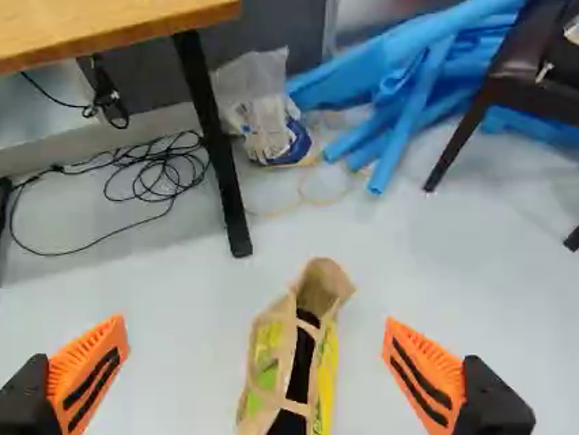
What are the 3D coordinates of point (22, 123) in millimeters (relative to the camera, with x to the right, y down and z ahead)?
(-957, -341, 1110)

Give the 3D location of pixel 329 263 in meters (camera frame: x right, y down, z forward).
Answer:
(0.082, 0.097, 0.686)

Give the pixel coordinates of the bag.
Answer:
[325,388]

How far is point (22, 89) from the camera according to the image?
40.59 inches

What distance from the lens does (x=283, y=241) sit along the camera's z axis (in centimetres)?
106.0

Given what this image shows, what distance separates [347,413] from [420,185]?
773 millimetres

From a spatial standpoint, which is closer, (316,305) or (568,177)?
(316,305)

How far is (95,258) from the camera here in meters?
1.028

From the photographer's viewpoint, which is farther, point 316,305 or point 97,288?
point 97,288

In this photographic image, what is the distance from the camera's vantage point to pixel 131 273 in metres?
0.996

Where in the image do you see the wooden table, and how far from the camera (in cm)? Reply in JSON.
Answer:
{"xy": [12, 36], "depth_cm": 44.0}

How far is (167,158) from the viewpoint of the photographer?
128.0cm

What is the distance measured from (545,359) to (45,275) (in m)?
1.496

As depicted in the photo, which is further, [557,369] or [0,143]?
[0,143]

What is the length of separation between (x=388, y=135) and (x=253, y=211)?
1.764ft

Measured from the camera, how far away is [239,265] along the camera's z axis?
101.0 centimetres

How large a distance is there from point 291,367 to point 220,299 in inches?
16.75

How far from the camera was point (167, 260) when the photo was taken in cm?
102.2

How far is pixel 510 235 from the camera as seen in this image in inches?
41.91
